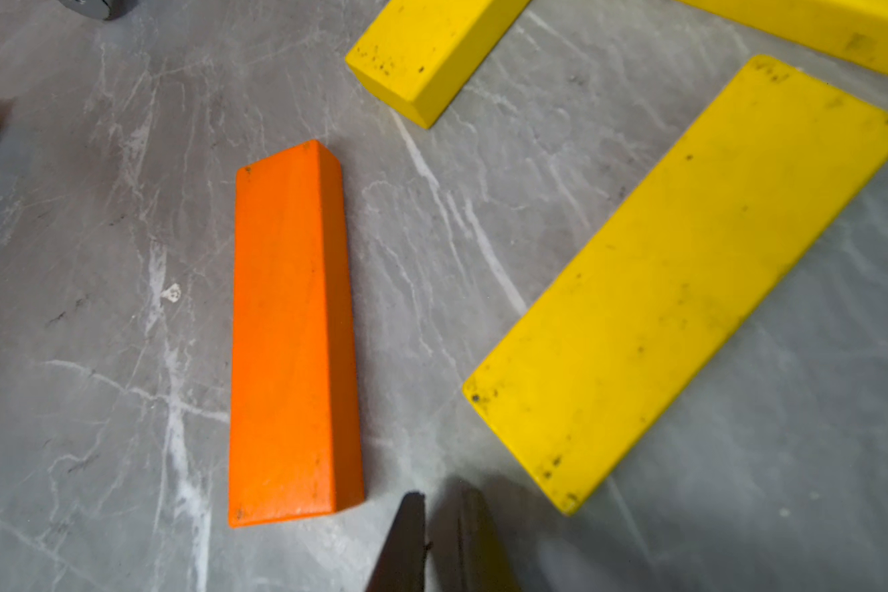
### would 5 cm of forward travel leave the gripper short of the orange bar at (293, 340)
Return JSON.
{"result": false}

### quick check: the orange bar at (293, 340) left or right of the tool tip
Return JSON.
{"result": "left"}

